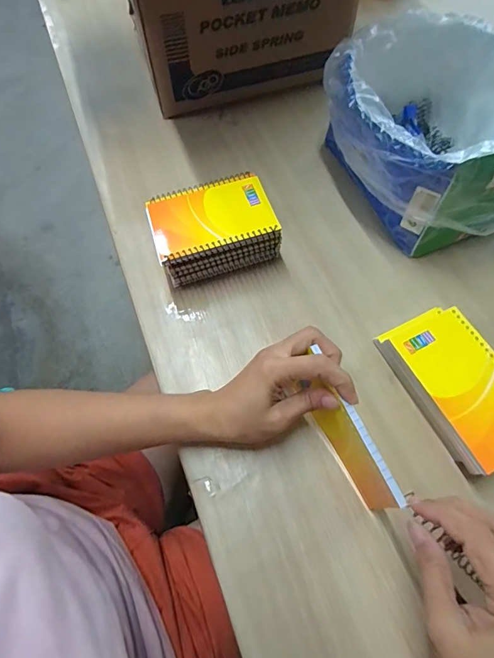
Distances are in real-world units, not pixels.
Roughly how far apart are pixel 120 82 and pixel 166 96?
16.7 centimetres

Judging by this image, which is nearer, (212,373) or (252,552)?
(252,552)

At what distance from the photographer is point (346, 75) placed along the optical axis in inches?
15.42

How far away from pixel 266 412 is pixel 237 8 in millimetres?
497

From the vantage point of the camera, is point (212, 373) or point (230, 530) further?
point (212, 373)

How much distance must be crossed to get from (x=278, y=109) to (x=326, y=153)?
0.122 metres

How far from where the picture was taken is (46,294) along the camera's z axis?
1.521 metres

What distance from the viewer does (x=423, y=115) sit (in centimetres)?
54.9

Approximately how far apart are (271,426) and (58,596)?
17.3 cm

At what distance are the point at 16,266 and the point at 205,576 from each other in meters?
1.568

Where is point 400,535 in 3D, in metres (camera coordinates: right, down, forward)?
(0.129, 0.171, 0.374)

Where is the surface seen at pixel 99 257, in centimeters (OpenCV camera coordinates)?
(-60.4, -29.6, 154.4)

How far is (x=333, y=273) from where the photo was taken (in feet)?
1.537

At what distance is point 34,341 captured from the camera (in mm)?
1445

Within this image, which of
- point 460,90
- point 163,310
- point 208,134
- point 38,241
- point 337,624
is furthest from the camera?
point 38,241

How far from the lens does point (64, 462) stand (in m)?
0.361

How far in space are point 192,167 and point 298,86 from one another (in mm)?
223

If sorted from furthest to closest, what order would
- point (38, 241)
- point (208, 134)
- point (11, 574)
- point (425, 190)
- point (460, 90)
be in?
1. point (38, 241)
2. point (208, 134)
3. point (460, 90)
4. point (425, 190)
5. point (11, 574)

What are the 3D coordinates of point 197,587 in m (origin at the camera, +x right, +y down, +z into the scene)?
(-0.058, 0.281, 0.484)

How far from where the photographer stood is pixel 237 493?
14.97 inches

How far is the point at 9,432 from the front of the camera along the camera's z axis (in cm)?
35.1

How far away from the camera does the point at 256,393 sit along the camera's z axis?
33.4cm

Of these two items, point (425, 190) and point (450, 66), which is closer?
point (425, 190)
